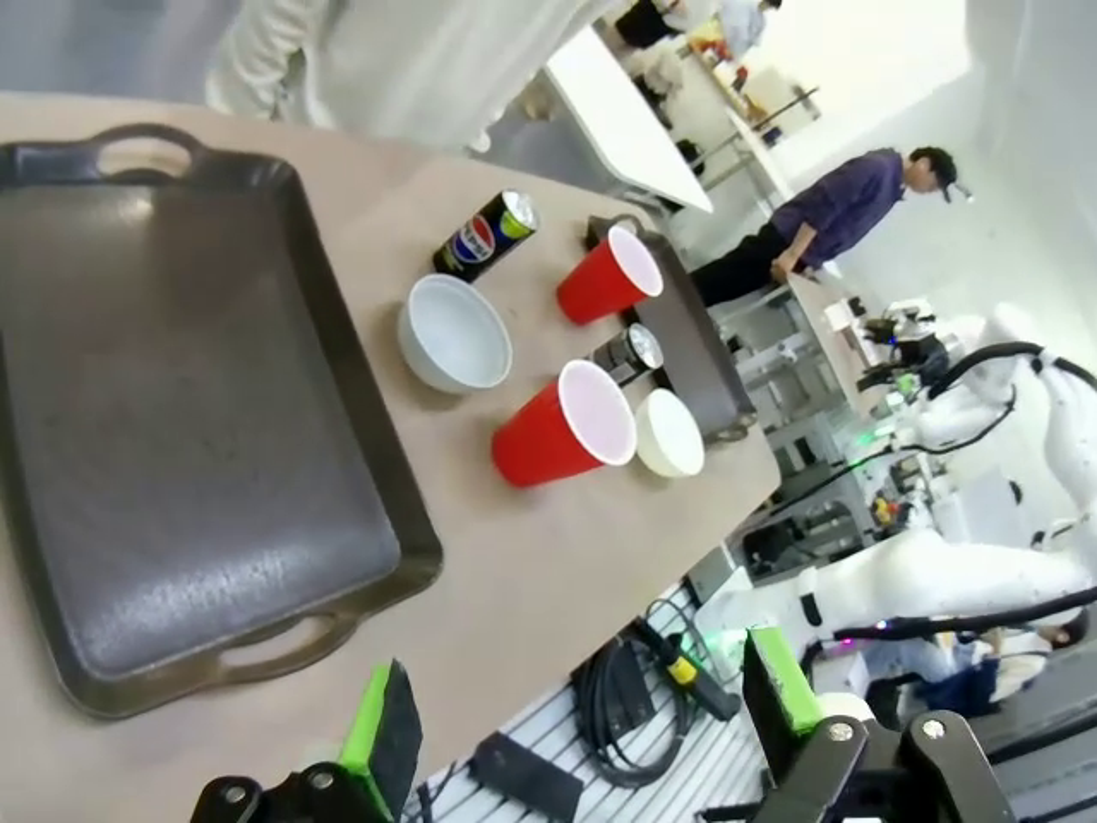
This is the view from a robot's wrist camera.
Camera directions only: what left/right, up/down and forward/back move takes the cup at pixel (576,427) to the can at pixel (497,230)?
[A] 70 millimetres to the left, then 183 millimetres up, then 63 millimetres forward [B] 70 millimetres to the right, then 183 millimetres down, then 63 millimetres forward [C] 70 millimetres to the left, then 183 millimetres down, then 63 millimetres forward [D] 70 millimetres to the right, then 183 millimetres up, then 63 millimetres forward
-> A
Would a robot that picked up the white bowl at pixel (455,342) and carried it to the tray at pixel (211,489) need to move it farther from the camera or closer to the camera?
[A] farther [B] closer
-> B
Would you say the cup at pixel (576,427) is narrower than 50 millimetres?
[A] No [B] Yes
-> A
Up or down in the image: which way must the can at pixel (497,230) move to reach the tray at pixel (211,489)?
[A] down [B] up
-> A
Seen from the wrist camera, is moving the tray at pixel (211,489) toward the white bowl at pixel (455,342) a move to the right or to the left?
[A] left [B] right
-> B
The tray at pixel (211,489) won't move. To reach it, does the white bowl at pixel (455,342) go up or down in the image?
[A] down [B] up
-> A
